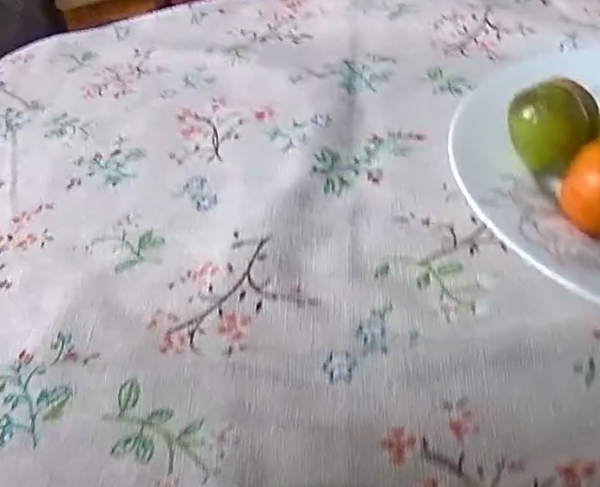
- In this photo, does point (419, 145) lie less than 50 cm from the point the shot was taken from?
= yes
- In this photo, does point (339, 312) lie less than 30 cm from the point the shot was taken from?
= yes
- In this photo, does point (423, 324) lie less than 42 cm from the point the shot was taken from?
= yes
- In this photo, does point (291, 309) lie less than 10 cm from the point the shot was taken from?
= no
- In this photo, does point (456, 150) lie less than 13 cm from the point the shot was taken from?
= no
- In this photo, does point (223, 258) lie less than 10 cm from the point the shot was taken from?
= no
